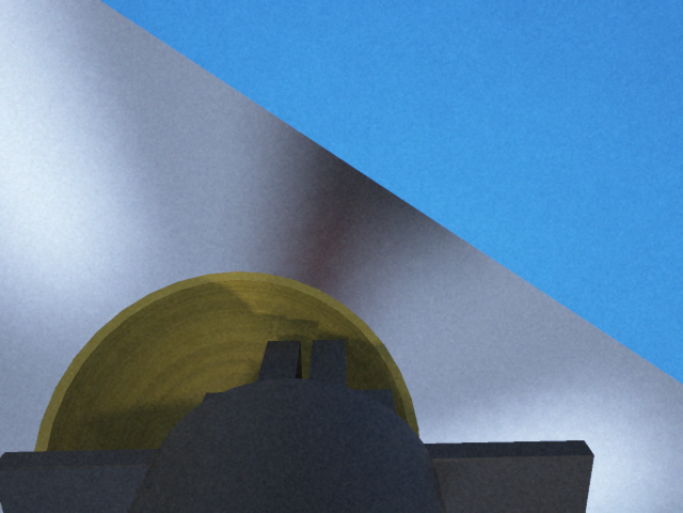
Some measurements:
Depth difference? the spot at pixel (8, 166) vs. the spot at pixel (308, 301). Use cm.

Close to 3.7 cm.

What is the distance between the camera and the bowl @ (201, 356)? Use cm.

18.2 cm from the camera.

What's the camera depth reading for the spot at pixel (13, 335)? Use cm.

Maybe 18.3 cm.

Between the bowl @ (201, 356) and the spot at pixel (8, 166), what's the distance? Use cm.

They're about 11.2 cm apart.

Q: distance between the spot at pixel (98, 314) and the spot at pixel (308, 301)? Use cm.

It's about 7.8 cm.

Let me know the depth of the spot at pixel (195, 206). Use cm.

Maybe 21.8 cm.

